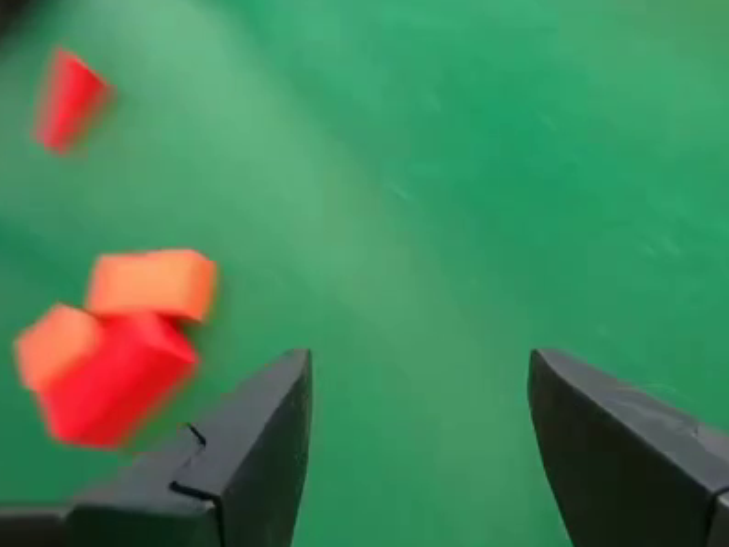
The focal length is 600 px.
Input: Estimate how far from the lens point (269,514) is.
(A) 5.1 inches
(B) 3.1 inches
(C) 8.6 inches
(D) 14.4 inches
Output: (B)
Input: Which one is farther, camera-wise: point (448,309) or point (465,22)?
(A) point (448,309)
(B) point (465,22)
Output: (B)
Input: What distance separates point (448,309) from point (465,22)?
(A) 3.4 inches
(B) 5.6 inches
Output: (B)
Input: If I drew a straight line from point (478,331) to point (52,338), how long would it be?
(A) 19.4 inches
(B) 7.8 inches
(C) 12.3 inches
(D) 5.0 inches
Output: (B)
